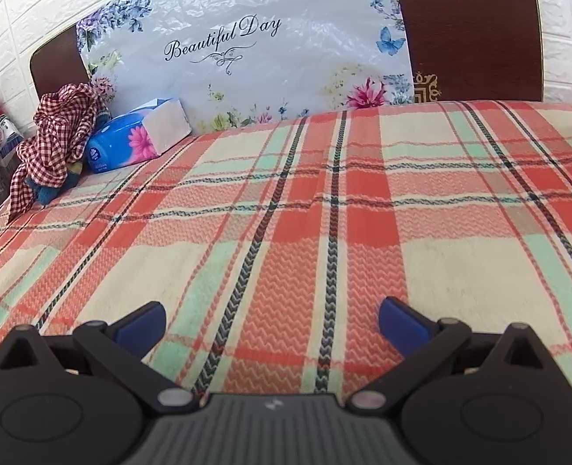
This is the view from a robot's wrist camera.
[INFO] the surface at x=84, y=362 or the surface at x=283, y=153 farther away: The surface at x=283, y=153.
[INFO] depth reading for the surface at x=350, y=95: 398 mm.
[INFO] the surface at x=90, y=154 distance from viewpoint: 405 mm.
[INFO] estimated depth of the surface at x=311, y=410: 57 mm.
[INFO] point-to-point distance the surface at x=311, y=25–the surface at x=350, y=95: 106 mm.
